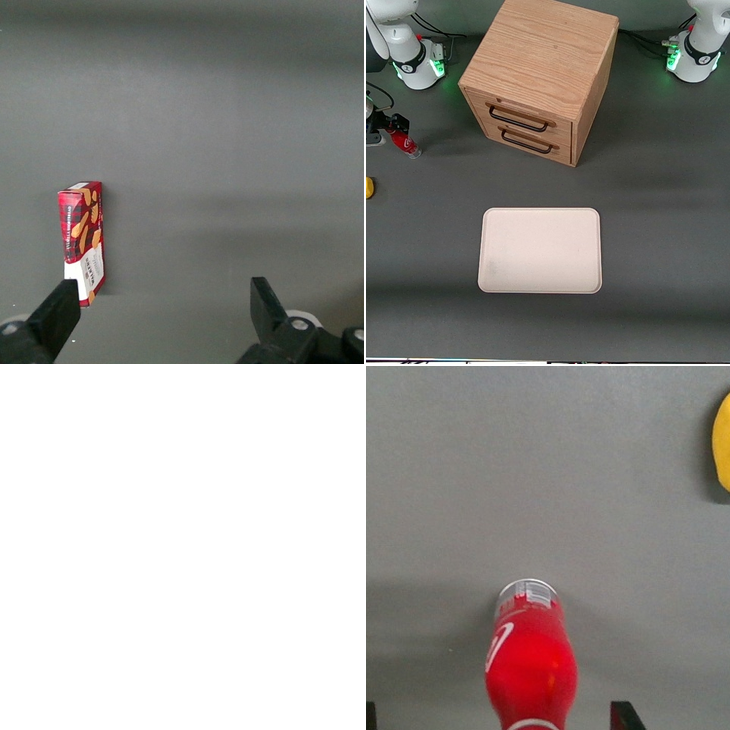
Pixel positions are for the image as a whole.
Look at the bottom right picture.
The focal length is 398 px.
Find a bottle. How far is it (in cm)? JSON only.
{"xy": [530, 672], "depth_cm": 18.4}
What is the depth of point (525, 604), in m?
0.26
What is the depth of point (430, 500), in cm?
30.2
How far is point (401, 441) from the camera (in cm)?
29.0
